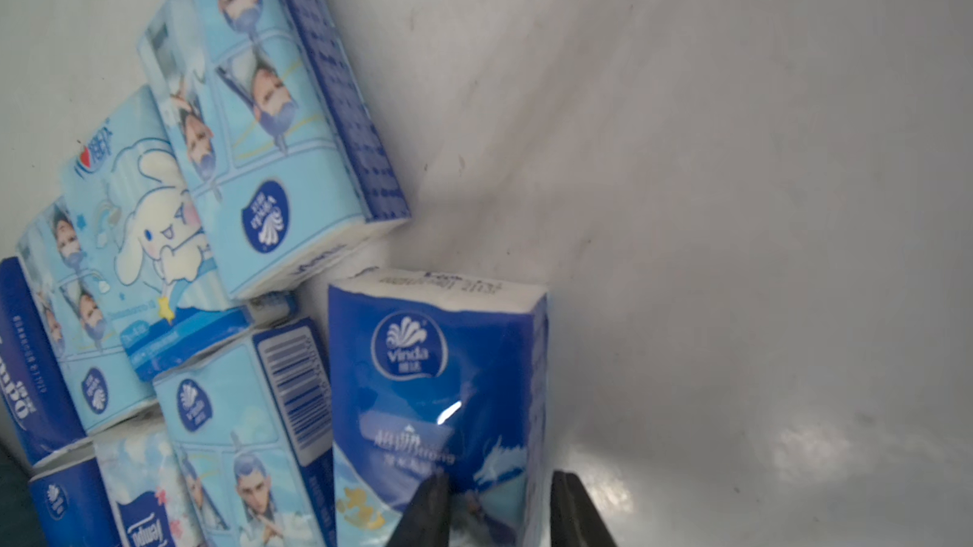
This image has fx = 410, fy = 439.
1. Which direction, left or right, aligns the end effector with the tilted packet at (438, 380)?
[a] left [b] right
a
